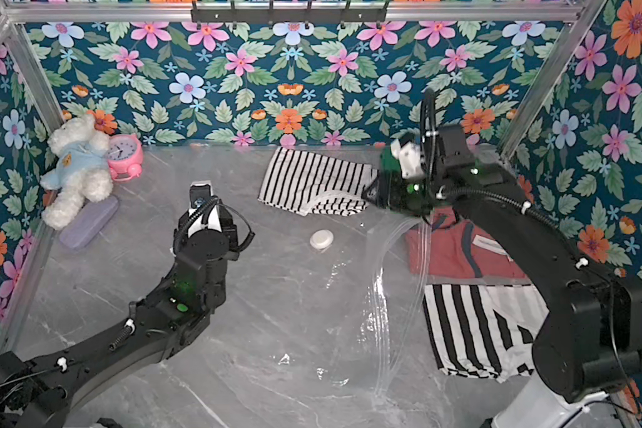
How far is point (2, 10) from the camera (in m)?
0.93
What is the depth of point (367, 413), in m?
0.82
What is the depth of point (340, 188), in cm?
110.1
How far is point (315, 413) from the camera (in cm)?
81.6
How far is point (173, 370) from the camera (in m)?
0.86
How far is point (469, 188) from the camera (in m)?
0.62
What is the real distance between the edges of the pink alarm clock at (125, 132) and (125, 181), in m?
0.14
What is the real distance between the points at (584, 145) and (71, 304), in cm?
113.5
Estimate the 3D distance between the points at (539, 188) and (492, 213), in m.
0.67
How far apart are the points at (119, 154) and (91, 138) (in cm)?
10.4
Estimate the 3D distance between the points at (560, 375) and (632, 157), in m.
0.58
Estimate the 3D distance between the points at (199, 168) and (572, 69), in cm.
89.4
